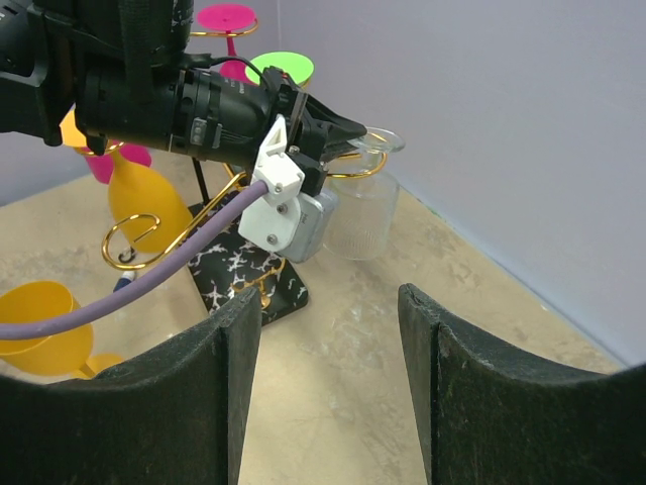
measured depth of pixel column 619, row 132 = 0.44 m
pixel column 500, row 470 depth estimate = 0.07 m
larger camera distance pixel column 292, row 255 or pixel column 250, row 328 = Pixel column 292, row 255
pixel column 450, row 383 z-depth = 0.09 m
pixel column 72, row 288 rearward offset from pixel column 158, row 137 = 0.35 m
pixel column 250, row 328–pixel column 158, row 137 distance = 0.17 m
